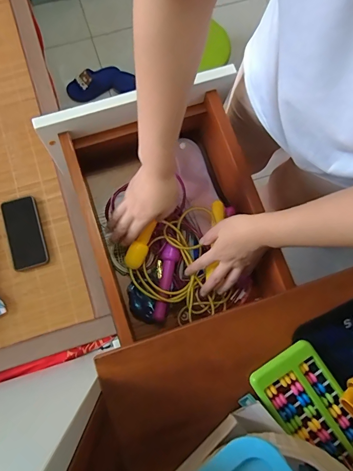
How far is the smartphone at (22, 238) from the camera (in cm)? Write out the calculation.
Opposite edges: (17, 198), (32, 268)
Physical span parallel to the image plane ≈ 16.2 cm
Span in pixels = √((32 − 17)² + (268 − 198)²) = 72 px
Focal length ≈ 330 px
Depth = focal length × physical span ÷ span in pixels = 330 × 16.2 ÷ 72 = 74.2 cm
